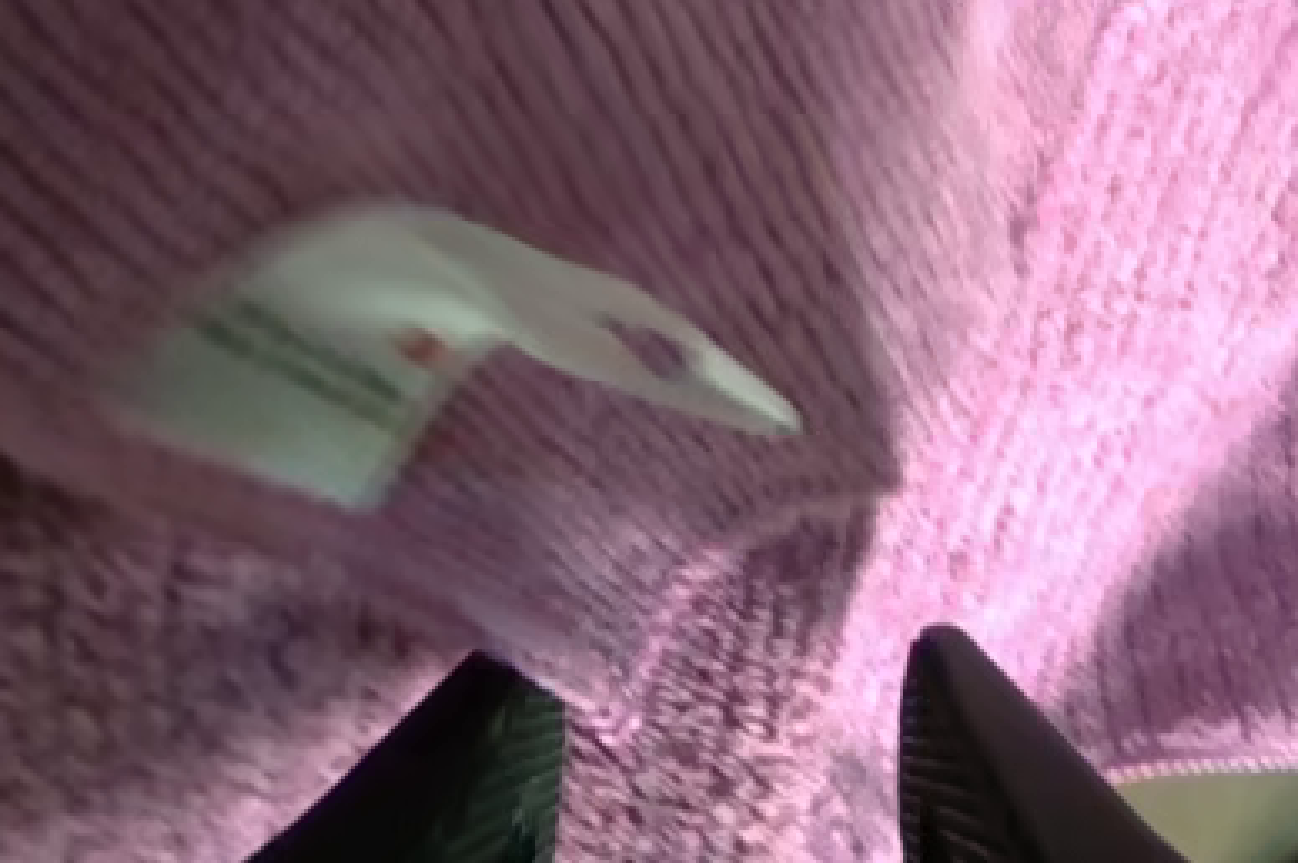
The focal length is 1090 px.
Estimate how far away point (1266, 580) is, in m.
0.190
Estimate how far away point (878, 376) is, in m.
0.108
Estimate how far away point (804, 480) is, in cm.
10.7
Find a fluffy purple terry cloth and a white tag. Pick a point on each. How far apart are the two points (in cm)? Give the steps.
Fluffy purple terry cloth: at (935, 15), depth ~ 9.6 cm
White tag: at (296, 382), depth ~ 7.7 cm
Difference across the image ~ 5.8 cm
Depth difference = 9.6 - 7.7 = 1.9 cm
Straight-line distance = sqrt(difference across the image**2 + depth difference**2) = sqrt(5.8**2 + 1.9**2) = 6.1 cm
